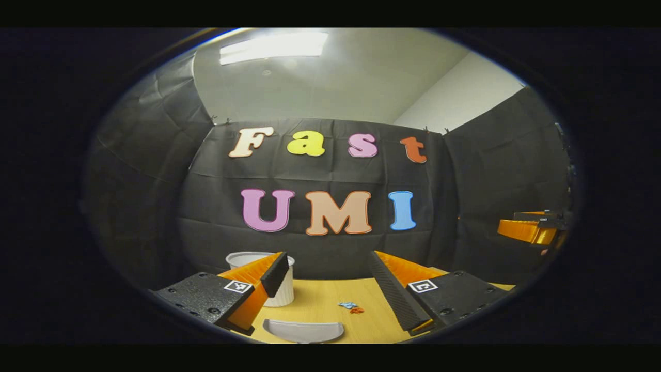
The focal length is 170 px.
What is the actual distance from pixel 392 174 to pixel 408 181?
8.0 cm

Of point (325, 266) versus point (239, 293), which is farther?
point (325, 266)

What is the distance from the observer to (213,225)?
58.1 centimetres

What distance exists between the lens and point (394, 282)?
0.076 metres

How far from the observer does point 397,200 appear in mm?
655

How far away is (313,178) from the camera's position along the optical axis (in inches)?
25.89

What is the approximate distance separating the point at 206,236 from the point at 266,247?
1.025 feet

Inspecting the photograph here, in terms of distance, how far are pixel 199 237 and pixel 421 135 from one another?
124.0cm

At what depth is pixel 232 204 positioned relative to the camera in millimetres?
609

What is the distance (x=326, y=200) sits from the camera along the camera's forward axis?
0.642m

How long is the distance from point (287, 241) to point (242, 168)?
39.9 cm

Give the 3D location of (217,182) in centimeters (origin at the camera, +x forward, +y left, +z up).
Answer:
(62.3, 50.6, 3.3)

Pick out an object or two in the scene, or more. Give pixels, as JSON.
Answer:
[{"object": "dustpan", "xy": [303, 331]}, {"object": "white ribbed garbage bin", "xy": [284, 289]}, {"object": "wooden desktop", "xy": [319, 300]}]

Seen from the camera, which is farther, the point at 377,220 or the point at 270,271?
the point at 377,220

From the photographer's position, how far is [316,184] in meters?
0.652

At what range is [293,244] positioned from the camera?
1.958ft

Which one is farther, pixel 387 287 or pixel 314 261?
pixel 314 261

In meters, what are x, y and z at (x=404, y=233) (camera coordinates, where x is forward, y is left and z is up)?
(0.621, -0.312, -0.213)
